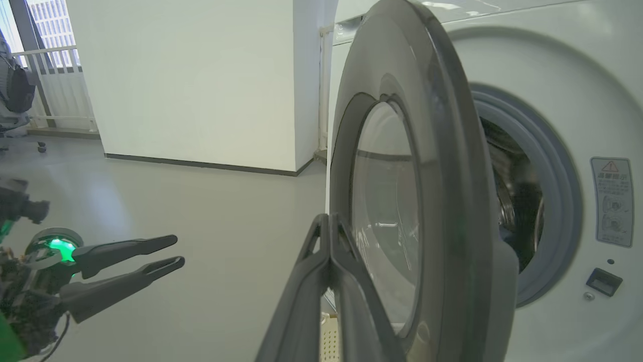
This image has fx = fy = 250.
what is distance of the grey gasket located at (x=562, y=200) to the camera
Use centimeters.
22.5
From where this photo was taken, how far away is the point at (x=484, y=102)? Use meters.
0.266
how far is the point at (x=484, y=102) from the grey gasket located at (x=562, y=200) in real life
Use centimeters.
12.4
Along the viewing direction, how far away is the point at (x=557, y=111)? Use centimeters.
21.4
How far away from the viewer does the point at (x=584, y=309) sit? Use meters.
0.218
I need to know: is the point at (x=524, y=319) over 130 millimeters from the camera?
yes
